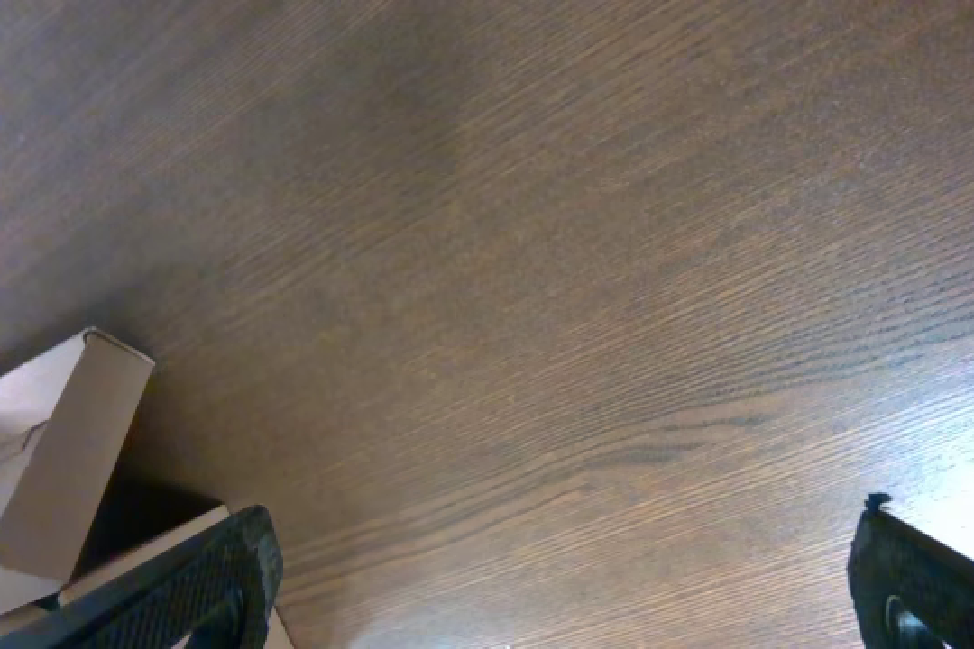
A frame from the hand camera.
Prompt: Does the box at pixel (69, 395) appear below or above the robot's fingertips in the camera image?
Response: In the camera image, the box at pixel (69, 395) is above the robot's fingertips.

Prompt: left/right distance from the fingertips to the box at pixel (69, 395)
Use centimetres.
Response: Close to 26.6 centimetres to the left.

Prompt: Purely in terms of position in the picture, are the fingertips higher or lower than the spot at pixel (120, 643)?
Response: In the picture, the fingertips appear higher than the spot at pixel (120, 643).

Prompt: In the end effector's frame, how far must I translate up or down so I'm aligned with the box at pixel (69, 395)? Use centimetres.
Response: The gripper should go 9.3 centimetres down.

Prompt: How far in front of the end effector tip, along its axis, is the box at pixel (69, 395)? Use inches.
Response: It's 7.5 inches.

